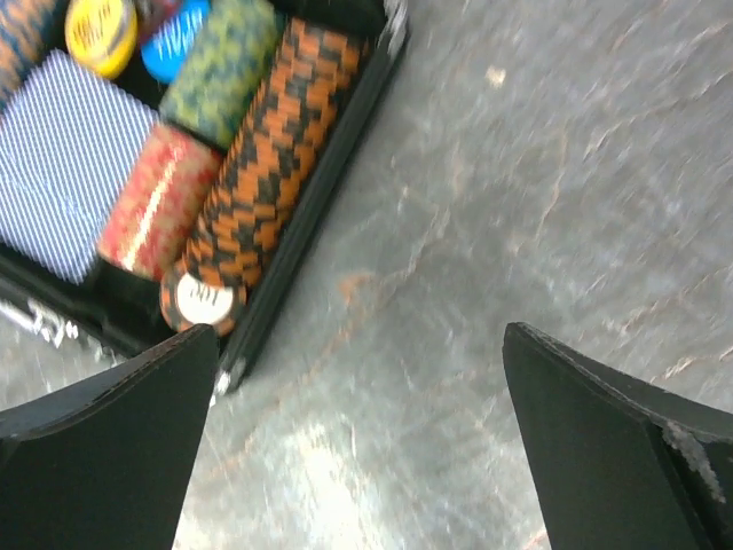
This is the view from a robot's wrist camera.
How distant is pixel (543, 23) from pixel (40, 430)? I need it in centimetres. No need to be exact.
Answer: Measured point to point, pixel (40, 430) and pixel (543, 23) are 26 centimeters apart.
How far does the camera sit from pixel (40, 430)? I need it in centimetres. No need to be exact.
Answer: The depth of pixel (40, 430) is 7 centimeters.
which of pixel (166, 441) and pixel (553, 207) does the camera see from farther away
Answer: In terms of distance to the camera, between pixel (166, 441) and pixel (553, 207) the larger belongs to pixel (553, 207).
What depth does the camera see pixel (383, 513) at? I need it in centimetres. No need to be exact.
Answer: The estimated depth of pixel (383, 513) from the camera is 23 centimeters.
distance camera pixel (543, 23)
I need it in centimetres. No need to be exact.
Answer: The z-distance from the camera to pixel (543, 23) is 24 centimeters.
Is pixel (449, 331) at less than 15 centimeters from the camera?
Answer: No.
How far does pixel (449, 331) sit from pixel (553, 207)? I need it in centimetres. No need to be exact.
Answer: Pixel (553, 207) and pixel (449, 331) sit about 7 centimeters from each other.
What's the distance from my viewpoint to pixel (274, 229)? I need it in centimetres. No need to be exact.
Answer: The camera's distance to pixel (274, 229) comes out to 23 centimeters.
